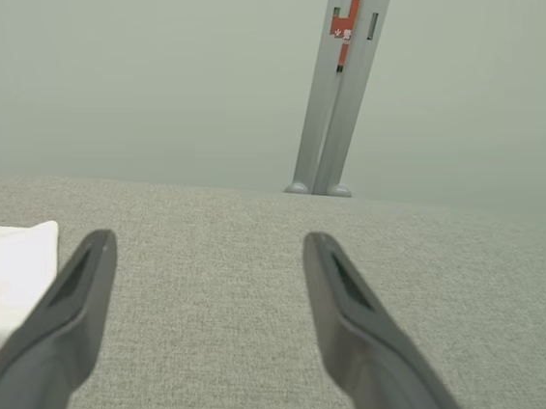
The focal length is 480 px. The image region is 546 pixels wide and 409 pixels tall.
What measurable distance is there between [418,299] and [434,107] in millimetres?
501

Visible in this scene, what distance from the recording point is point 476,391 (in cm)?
25.8

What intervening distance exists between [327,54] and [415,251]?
1.305 feet

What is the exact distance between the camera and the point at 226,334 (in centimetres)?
26.0

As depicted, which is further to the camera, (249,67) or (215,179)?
(215,179)

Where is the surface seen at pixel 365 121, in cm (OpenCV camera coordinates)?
(13.7, -12.6, 74.7)

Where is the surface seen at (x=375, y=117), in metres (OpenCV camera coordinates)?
(0.150, -0.131, 0.746)

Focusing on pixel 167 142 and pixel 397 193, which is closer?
pixel 167 142

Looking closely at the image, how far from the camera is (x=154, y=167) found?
723mm

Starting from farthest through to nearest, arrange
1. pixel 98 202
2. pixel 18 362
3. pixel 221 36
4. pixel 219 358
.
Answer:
pixel 221 36 > pixel 98 202 > pixel 219 358 > pixel 18 362

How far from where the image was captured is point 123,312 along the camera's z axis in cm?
26.0

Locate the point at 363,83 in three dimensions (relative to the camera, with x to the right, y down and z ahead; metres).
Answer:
(0.128, -0.175, 0.718)

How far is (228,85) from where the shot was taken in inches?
26.86

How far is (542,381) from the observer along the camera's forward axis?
27.4cm

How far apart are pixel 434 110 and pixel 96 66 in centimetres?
50.0

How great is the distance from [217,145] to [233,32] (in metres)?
0.164

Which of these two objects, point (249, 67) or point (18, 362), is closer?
point (18, 362)

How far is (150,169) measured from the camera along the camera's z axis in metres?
0.723

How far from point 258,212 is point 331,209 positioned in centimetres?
6.8

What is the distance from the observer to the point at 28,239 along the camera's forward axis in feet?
0.964

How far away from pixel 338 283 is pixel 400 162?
0.728 metres

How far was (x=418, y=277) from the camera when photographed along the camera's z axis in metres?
0.344

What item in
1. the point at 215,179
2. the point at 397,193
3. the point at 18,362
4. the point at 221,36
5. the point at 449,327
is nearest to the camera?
the point at 18,362
